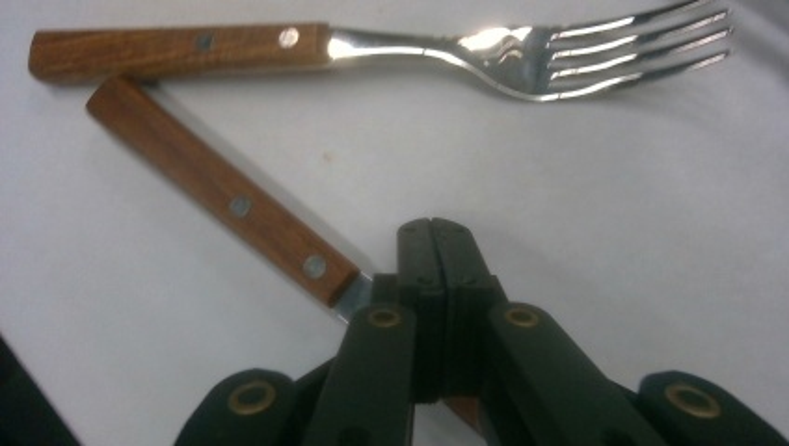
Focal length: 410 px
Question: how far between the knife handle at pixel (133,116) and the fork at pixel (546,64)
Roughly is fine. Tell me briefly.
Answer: Around 5 inches.

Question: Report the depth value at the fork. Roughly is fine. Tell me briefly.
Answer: Depth: 5 inches.

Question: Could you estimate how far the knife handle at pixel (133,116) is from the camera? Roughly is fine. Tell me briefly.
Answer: Depth: 5 inches.

